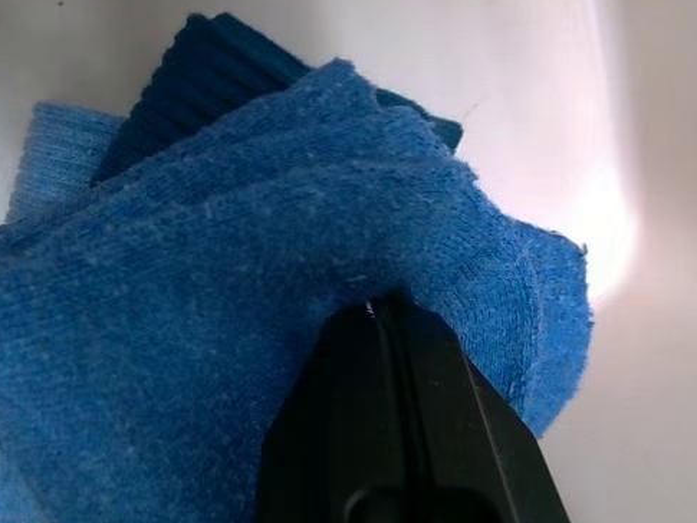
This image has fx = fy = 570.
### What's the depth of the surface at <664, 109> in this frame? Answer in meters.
0.171 meters

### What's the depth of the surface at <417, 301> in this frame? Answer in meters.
0.093 meters

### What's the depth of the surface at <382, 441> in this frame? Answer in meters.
0.063 meters

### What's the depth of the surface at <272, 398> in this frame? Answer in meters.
0.085 meters

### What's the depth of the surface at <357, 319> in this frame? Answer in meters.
0.087 meters

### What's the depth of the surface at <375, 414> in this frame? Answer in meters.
0.066 meters

